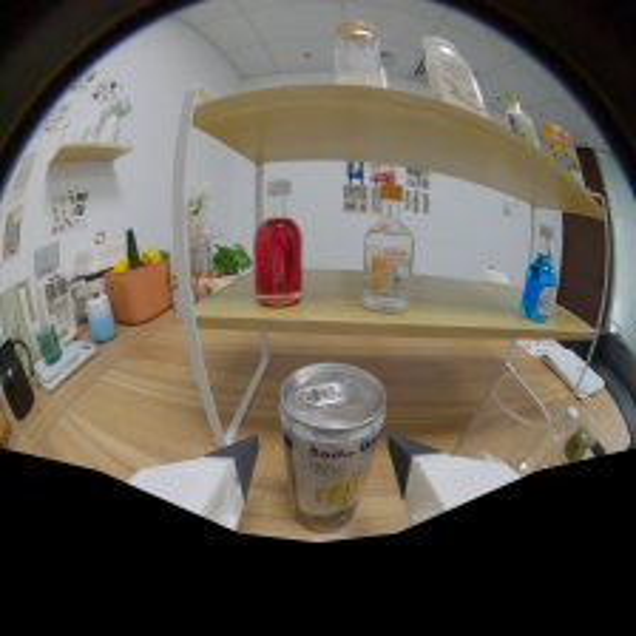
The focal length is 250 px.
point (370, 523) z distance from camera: 15.6 centimetres.
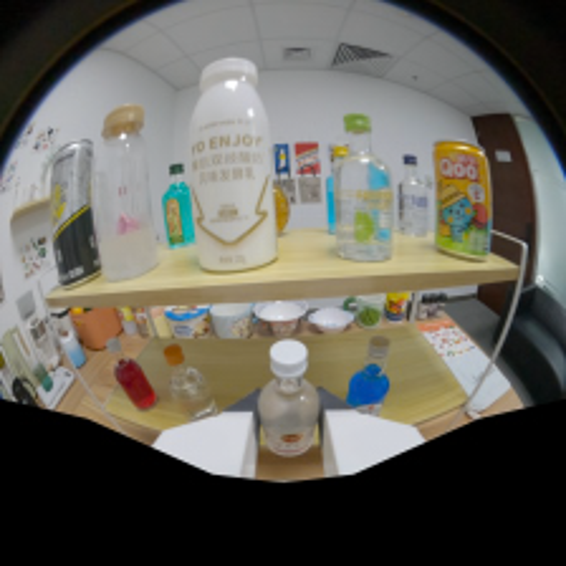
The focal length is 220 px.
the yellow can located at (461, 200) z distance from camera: 10.9 centimetres.
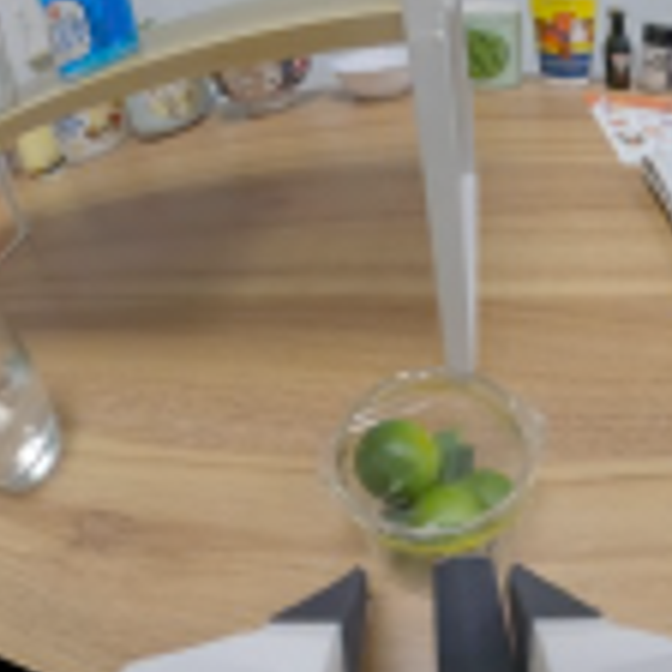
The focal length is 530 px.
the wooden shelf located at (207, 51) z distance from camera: 15.0 centimetres.
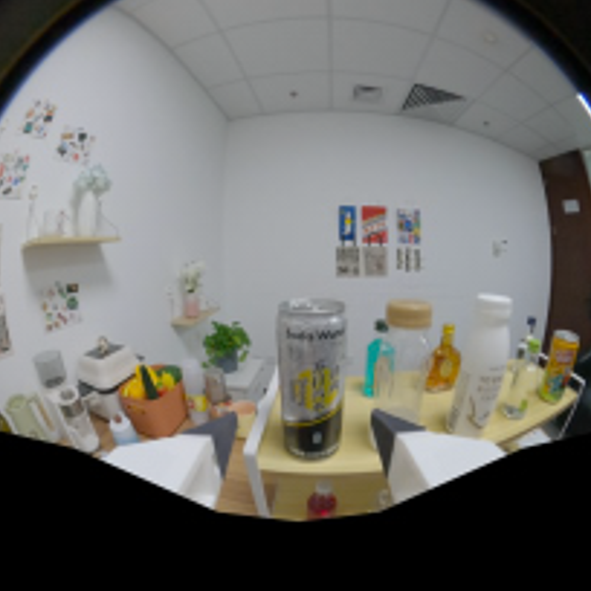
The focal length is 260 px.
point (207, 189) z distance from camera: 165.2 centimetres.
